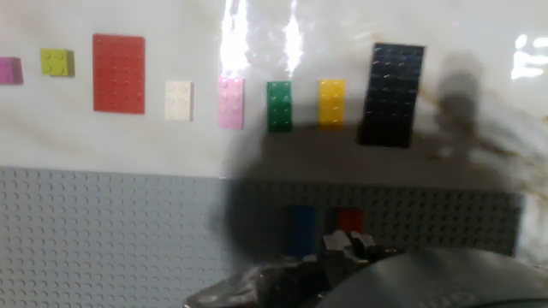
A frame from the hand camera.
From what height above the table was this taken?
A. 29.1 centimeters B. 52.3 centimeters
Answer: A.
